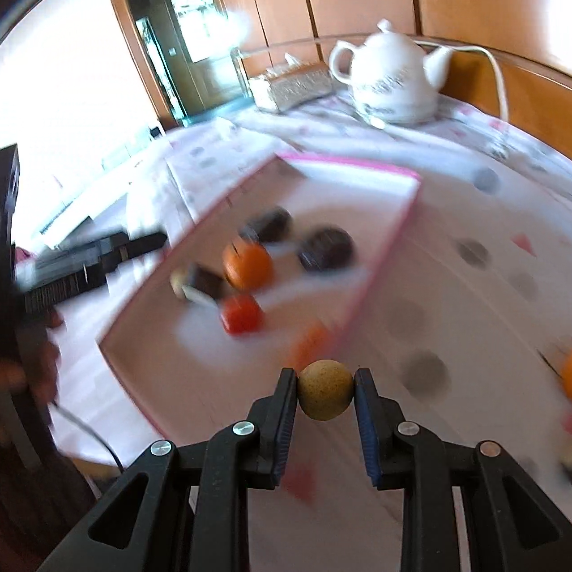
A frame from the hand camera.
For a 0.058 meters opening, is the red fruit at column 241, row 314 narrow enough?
Yes
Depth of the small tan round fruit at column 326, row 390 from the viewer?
Approximately 0.109 meters.
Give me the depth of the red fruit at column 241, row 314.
Around 0.181 meters.
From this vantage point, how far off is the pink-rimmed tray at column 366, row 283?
0.178 meters.
